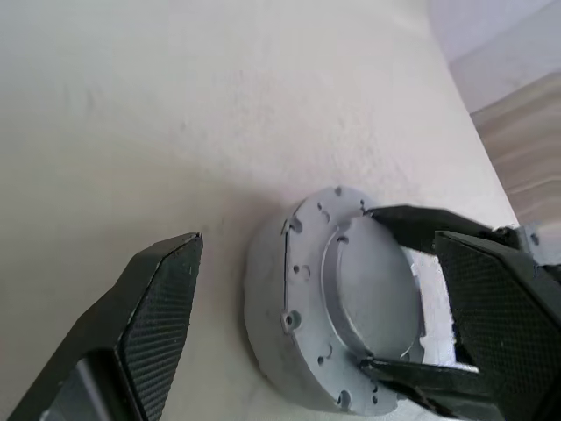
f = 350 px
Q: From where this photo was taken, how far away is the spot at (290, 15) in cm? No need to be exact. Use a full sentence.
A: The spot at (290, 15) appears at a camera distance of 25 centimetres.
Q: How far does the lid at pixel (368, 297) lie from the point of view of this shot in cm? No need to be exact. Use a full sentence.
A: Relative to the camera, the lid at pixel (368, 297) sits at a depth of 14 centimetres.
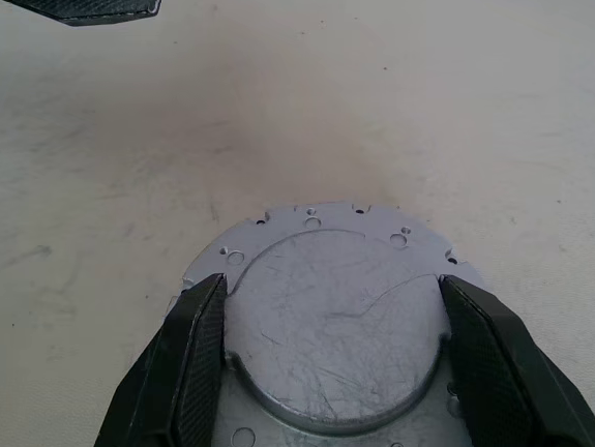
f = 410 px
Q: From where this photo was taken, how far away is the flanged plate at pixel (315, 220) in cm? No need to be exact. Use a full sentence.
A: The flanged plate at pixel (315, 220) appears at a camera distance of 12 centimetres.
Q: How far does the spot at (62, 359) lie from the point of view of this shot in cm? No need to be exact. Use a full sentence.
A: Relative to the camera, the spot at (62, 359) sits at a depth of 13 centimetres.
